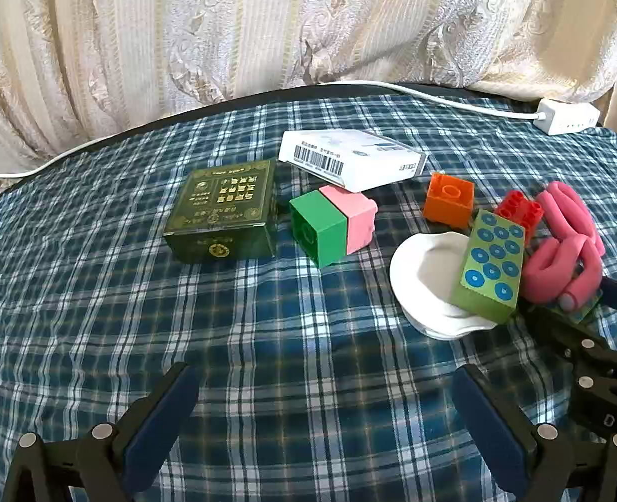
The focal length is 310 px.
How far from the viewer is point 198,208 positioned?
181 mm

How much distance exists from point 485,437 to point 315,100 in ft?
1.230

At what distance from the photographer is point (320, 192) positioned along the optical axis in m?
0.181

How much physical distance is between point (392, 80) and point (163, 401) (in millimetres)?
431

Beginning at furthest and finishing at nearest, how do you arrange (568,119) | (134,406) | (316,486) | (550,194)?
(568,119), (550,194), (316,486), (134,406)

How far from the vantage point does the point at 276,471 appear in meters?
0.109

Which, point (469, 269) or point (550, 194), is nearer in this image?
point (469, 269)

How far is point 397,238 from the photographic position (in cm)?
19.2

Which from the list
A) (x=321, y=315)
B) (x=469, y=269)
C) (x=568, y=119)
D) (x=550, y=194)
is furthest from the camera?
(x=568, y=119)

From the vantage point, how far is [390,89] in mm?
359

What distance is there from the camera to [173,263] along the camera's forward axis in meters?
0.195

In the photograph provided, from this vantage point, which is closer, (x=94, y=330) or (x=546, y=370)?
(x=546, y=370)

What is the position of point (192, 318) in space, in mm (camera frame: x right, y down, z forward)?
(-67, 38, 166)

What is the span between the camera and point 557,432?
0.051 meters

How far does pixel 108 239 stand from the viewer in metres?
0.220

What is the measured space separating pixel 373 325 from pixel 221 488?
0.111 m

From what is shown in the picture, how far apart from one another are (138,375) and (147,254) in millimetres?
93

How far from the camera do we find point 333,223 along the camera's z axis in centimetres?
16.2

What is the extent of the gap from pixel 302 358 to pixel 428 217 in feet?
0.405

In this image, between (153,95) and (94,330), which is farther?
(153,95)

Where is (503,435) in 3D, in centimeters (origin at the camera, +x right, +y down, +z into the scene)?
(5.2, 4.9, 6.0)

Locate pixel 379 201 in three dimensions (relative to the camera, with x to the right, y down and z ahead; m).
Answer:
(0.050, -0.036, 0.216)

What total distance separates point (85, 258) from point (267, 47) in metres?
0.308
